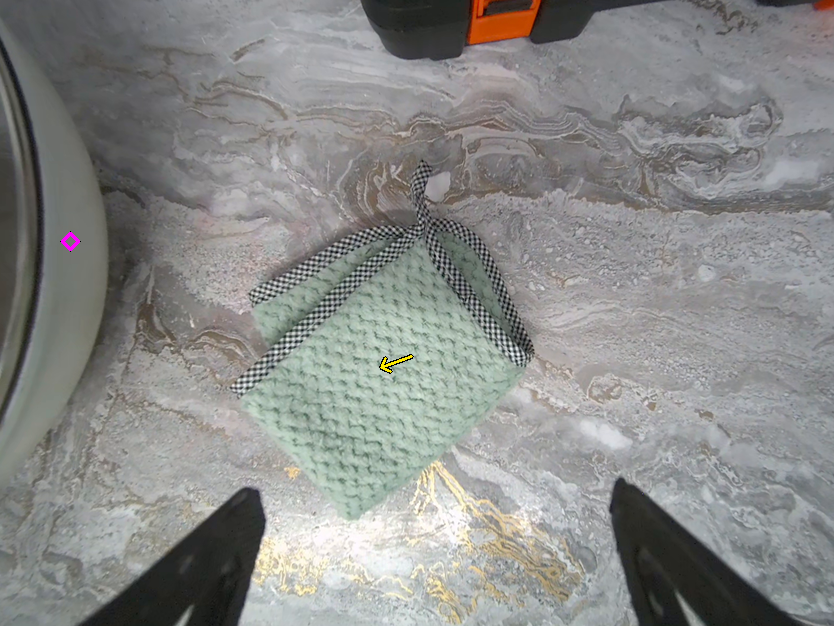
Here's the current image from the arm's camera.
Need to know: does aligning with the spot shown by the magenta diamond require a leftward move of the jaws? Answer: Yes
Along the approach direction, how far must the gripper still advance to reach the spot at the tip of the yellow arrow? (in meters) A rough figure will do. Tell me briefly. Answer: Close to 0.11 m.
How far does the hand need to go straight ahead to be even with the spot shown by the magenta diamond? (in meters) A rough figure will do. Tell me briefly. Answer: Close to 0.09 m.
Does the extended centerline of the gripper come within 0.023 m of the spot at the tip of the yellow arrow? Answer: No
